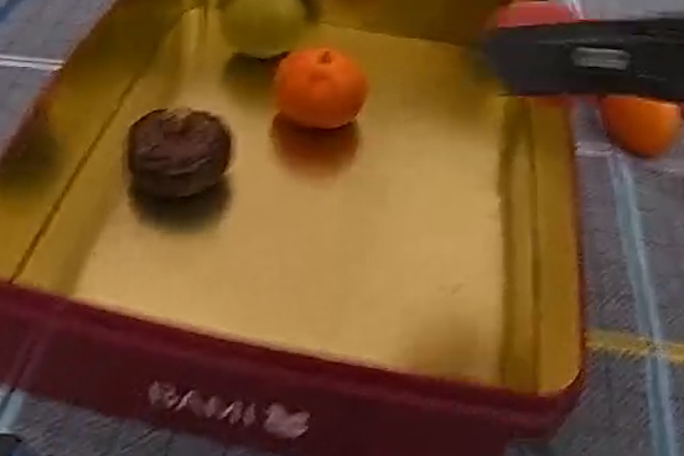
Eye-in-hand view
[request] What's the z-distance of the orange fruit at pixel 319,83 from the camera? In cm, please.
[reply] Around 29.9 cm.
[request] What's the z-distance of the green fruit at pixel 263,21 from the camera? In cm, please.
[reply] Around 33.3 cm.
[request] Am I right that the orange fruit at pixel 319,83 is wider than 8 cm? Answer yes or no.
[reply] No.
